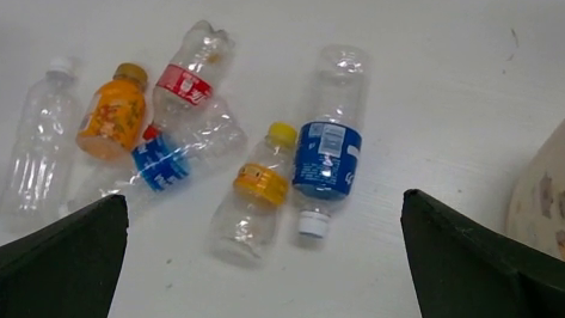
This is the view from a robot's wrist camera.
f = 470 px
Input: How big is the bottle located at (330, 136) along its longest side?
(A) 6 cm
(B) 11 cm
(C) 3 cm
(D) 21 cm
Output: (D)
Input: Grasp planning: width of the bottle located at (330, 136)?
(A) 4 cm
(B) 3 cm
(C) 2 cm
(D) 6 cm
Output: (D)
